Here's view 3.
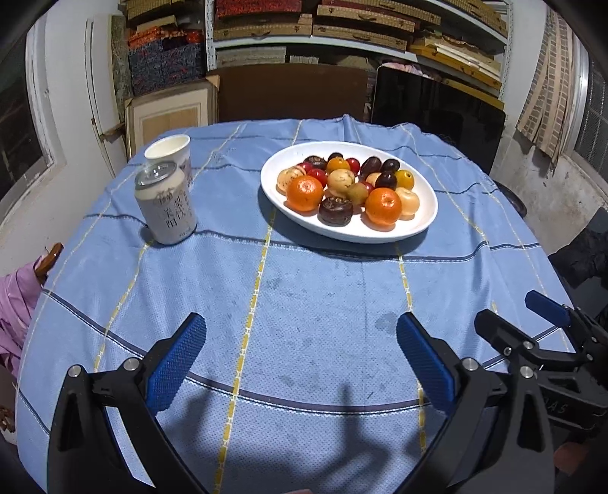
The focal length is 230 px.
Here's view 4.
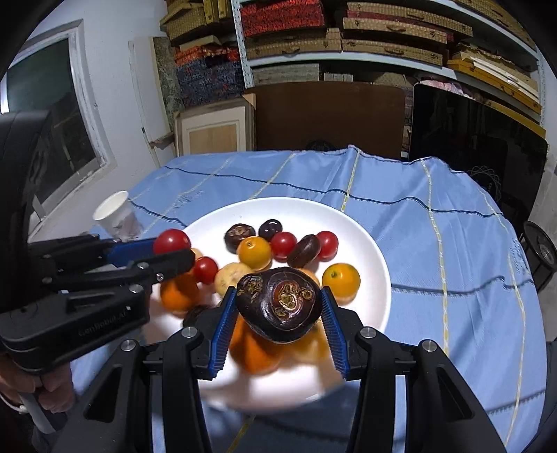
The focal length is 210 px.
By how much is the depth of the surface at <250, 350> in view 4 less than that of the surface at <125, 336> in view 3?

3.7 cm

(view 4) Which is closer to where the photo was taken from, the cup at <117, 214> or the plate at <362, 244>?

the plate

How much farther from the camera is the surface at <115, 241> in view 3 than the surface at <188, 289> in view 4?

6.6 cm

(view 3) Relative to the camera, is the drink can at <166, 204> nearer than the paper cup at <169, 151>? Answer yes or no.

yes

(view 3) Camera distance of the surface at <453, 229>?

30.4 cm

